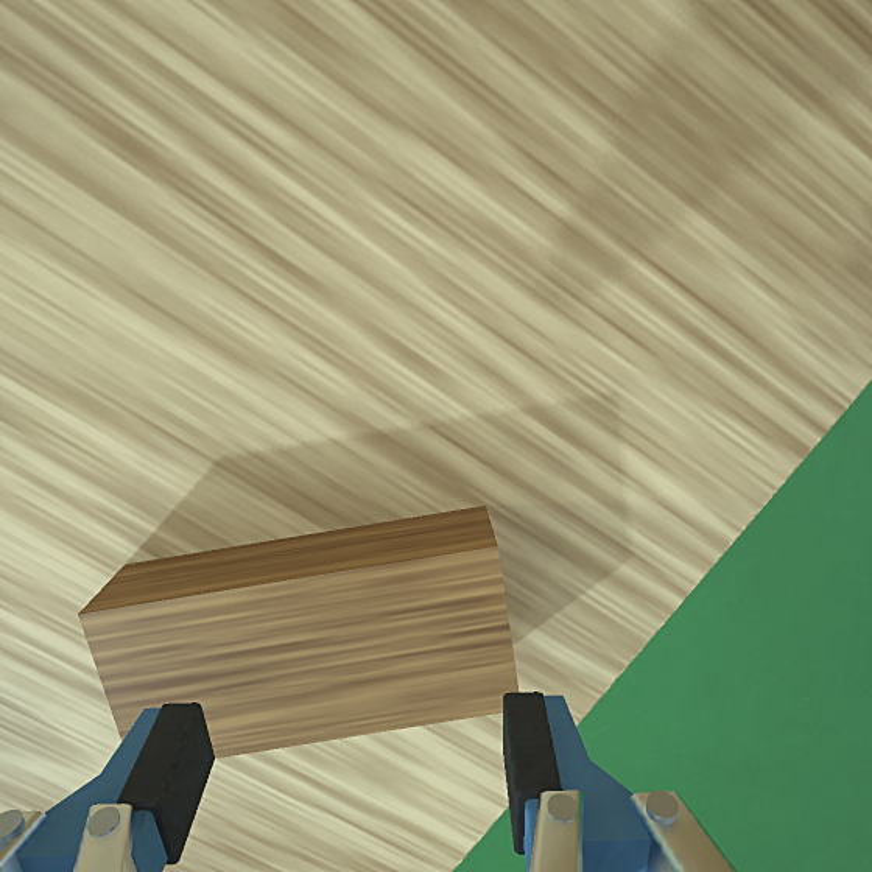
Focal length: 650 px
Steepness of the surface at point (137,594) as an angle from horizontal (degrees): 90
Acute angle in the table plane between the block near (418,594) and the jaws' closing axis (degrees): 7
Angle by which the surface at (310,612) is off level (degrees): 0
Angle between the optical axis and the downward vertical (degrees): 15
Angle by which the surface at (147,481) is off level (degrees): 0
